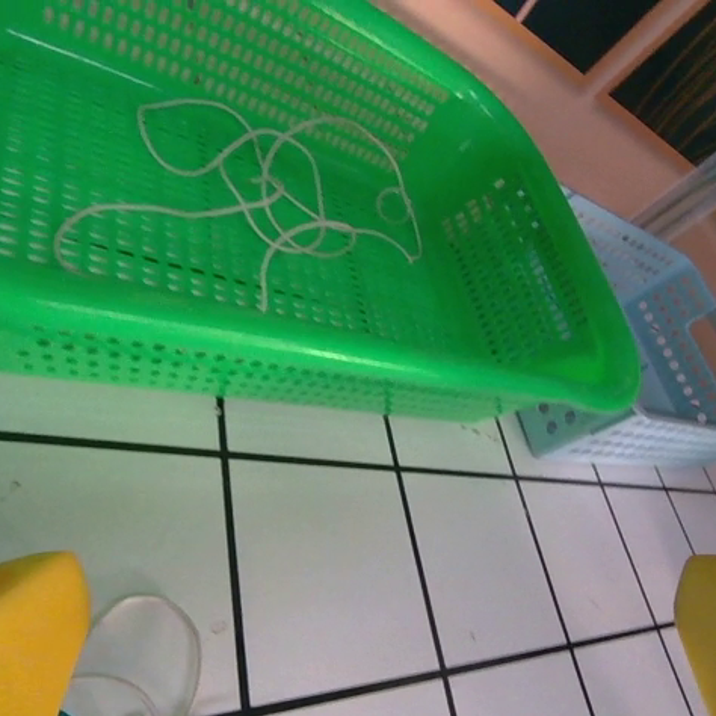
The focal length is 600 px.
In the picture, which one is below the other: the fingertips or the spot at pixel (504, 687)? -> The spot at pixel (504, 687) appears below the fingertips in the picture.
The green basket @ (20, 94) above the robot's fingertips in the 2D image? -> Yes.
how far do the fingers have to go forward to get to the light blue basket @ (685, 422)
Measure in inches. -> I'd say 9.9 in.
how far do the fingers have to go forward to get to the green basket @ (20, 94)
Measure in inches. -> I'd say 9.5 in.
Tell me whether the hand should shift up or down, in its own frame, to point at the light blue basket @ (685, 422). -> It's down.
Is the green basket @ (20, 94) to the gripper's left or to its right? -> For the green basket @ (20, 94), it's left.
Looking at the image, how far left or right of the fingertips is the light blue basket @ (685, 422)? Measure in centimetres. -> 19.5 cm to the right, roughly.
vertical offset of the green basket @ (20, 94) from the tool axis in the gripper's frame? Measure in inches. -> The gripper should go 2.5 in up.
